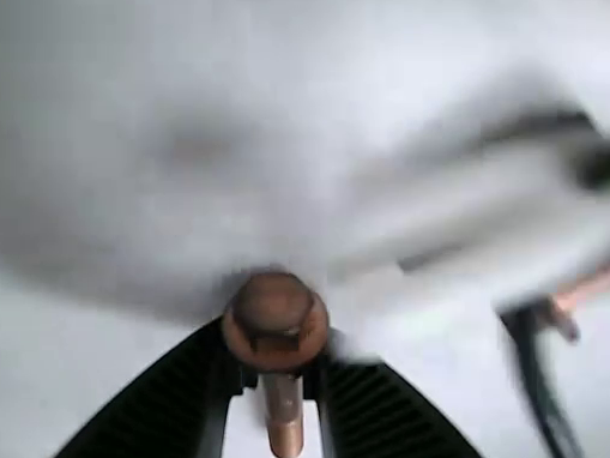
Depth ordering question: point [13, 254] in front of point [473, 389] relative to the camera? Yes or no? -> Yes.
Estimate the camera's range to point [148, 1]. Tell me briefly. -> Its depth is about 3.2 inches.
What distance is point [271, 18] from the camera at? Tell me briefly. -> Point [271, 18] sits about 3.3 inches away.
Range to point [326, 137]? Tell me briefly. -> Somewhere near 3.9 inches.
